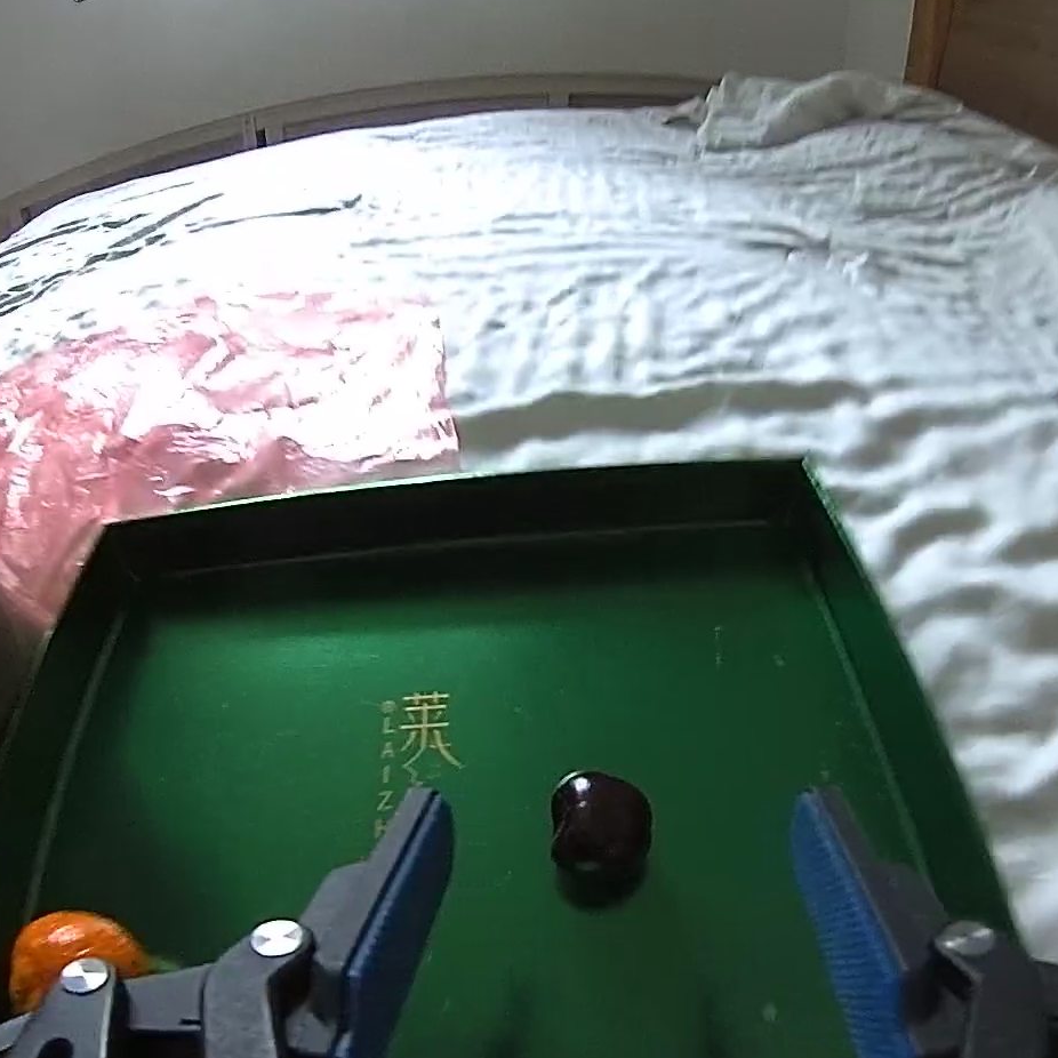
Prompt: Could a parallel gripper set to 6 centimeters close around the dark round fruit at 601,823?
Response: Yes.

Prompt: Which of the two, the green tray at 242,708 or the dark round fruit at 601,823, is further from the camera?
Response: Farther: the green tray

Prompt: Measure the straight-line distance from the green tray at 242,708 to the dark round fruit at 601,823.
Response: Somewhere around 13.7 centimeters.

